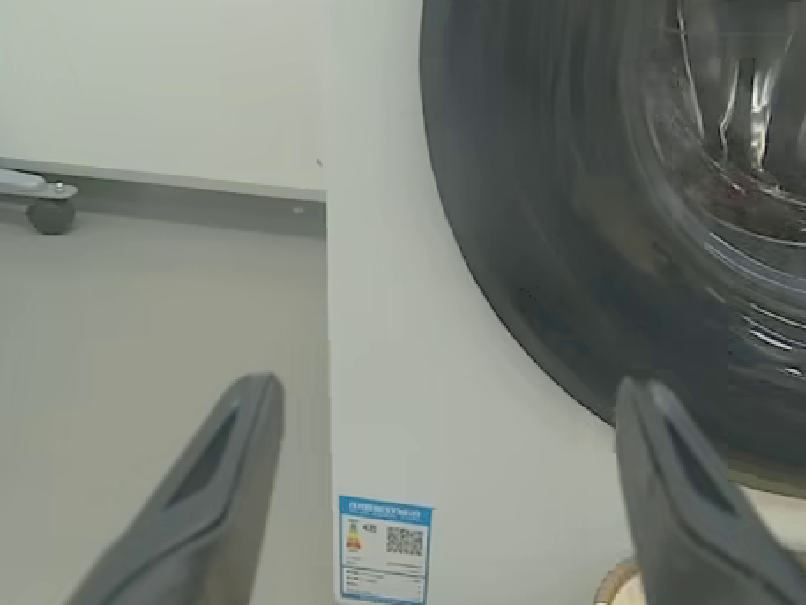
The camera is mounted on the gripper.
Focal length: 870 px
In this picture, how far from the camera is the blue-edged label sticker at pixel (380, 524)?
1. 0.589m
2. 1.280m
1
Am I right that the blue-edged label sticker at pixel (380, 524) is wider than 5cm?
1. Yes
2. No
1
